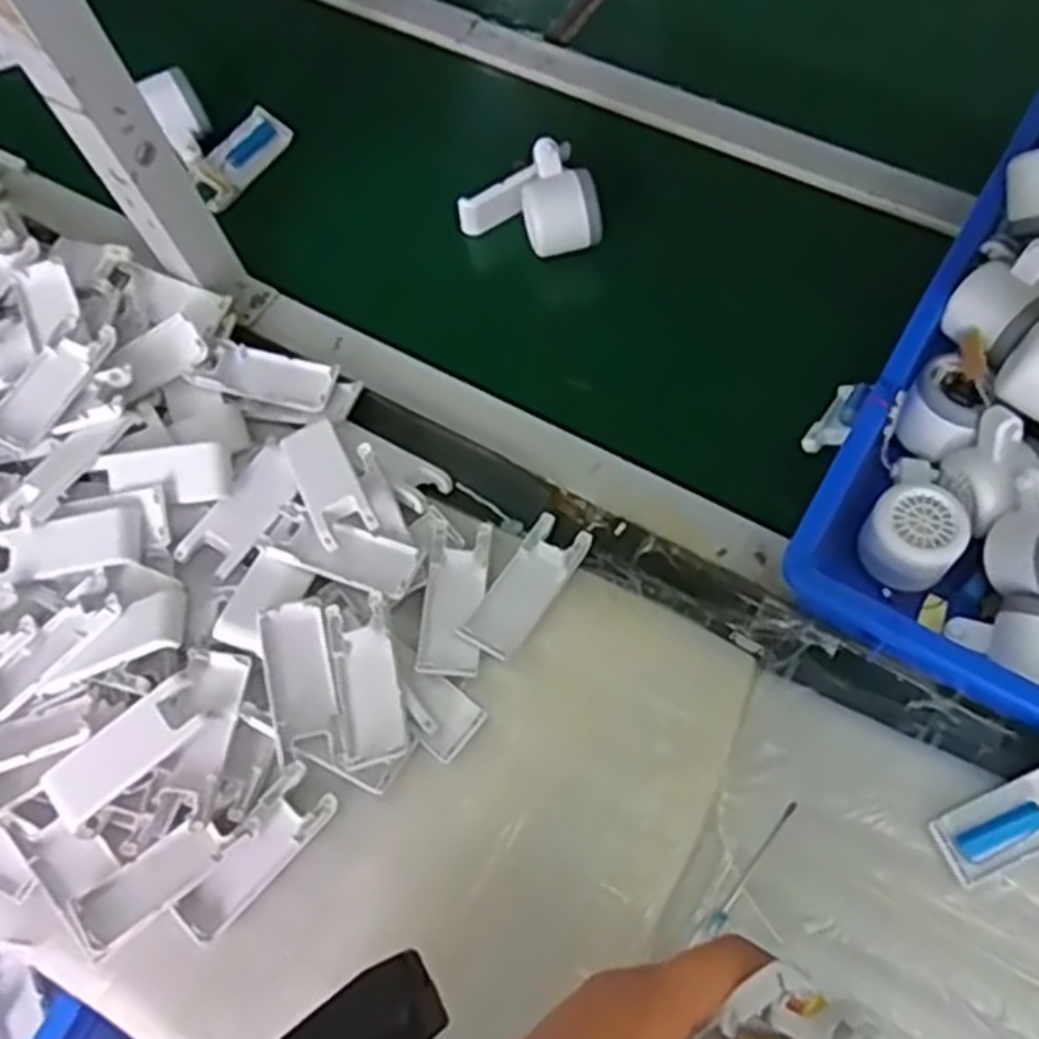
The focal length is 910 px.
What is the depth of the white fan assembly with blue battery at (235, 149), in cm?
77.7
